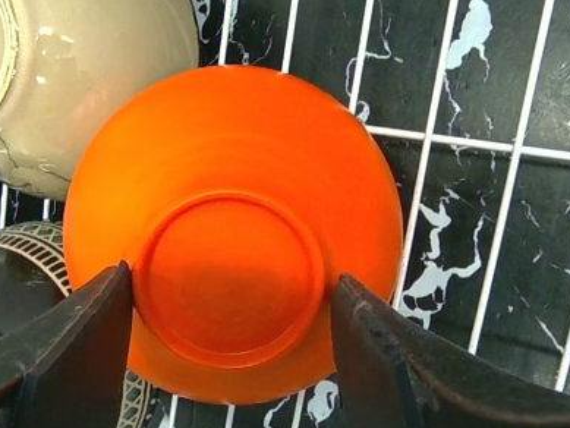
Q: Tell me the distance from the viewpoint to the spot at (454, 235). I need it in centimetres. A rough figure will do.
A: 23 centimetres
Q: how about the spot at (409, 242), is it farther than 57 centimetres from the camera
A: no
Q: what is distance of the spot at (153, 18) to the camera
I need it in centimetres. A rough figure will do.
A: 19 centimetres
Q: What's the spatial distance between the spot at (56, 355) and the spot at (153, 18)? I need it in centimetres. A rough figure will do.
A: 14 centimetres
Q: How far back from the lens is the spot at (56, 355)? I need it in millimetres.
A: 87 millimetres
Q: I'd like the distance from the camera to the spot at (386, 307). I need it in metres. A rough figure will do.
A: 0.12 metres
